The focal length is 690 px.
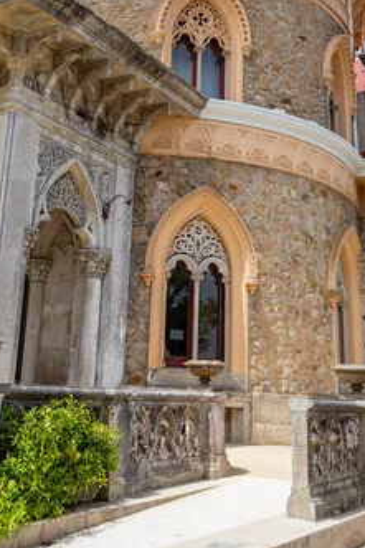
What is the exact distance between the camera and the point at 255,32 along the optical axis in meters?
11.5

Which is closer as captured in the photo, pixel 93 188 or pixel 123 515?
pixel 123 515

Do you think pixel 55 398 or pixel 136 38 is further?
pixel 136 38

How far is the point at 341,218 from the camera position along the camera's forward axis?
1246 cm

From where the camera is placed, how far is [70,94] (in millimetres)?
9150

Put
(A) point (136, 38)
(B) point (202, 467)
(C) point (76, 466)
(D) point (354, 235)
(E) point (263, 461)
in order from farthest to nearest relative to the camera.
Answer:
(D) point (354, 235), (A) point (136, 38), (E) point (263, 461), (B) point (202, 467), (C) point (76, 466)

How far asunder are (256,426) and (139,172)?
417 cm

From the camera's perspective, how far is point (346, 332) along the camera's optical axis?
42.0 feet

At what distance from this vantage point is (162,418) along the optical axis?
724 cm

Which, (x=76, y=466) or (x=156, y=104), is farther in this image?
(x=156, y=104)

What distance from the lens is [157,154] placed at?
1069cm

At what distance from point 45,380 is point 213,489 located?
4339 millimetres

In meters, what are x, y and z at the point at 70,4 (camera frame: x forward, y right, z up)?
(7.58, -1.29, 3.10)

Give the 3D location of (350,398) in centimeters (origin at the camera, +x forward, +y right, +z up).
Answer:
(721, 168, -123)

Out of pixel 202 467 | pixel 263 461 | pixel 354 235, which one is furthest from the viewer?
pixel 354 235

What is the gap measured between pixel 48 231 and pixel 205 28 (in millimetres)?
4364

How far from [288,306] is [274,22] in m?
4.92

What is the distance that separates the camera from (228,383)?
34.4ft

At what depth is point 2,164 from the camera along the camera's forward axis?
320 inches

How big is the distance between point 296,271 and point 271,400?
2.07m

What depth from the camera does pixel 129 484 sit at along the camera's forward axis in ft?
21.7

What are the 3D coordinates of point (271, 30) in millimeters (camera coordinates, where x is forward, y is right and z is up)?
(11642, 1559, 4222)

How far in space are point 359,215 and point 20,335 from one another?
7140 millimetres
